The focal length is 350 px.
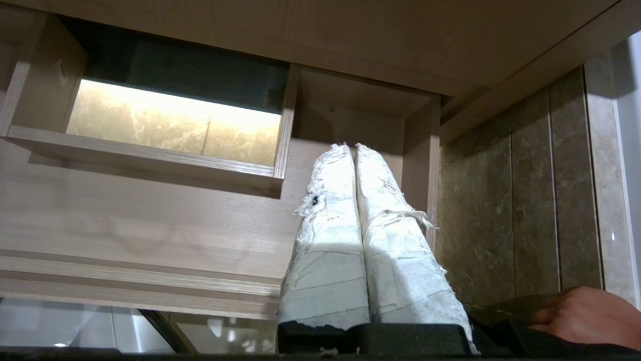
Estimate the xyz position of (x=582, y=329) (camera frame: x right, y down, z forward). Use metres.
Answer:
(0.261, 0.148, 0.344)

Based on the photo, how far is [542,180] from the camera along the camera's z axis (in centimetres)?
49.6

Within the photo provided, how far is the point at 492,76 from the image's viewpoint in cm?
52.5

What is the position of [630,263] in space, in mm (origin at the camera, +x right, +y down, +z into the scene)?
(350, 94, 390)

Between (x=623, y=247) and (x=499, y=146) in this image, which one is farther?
(x=499, y=146)

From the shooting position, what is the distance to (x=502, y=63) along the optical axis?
0.492 m

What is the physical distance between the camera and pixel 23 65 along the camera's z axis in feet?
1.758

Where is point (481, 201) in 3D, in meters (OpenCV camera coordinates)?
(0.293, 0.039, 0.634)

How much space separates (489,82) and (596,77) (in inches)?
5.36

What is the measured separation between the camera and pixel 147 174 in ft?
2.049

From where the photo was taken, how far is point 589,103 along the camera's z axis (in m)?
0.443

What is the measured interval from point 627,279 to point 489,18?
0.335 meters

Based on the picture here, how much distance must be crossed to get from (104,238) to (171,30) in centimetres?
36.4

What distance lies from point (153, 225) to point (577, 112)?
676 millimetres

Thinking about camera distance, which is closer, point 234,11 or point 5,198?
point 234,11

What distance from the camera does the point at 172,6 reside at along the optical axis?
43.2 centimetres

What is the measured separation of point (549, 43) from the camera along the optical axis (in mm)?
437

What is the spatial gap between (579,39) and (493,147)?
0.753 feet

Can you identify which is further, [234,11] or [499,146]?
[499,146]

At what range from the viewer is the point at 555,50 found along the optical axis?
0.446m

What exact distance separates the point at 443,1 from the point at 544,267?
1.215 feet
